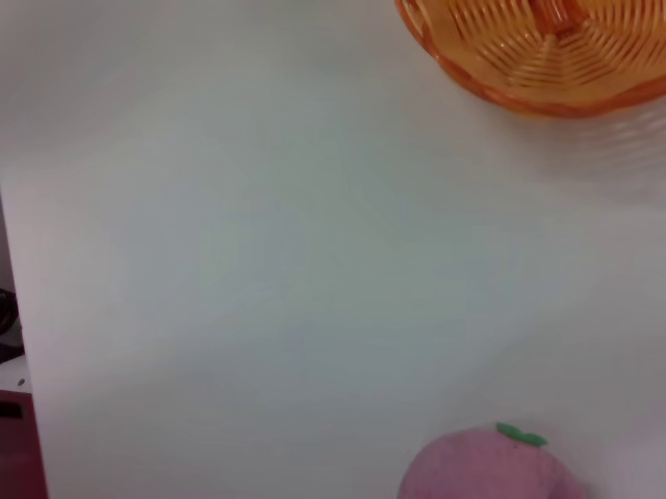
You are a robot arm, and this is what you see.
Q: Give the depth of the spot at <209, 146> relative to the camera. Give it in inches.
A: 12.0 inches
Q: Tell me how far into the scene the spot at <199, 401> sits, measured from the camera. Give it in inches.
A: 10.3 inches
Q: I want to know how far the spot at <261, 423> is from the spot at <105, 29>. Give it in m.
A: 0.224 metres
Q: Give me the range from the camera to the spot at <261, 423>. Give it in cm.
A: 25.3 centimetres
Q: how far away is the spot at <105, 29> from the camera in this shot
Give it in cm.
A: 33.6 centimetres
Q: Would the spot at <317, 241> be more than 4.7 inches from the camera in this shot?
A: yes
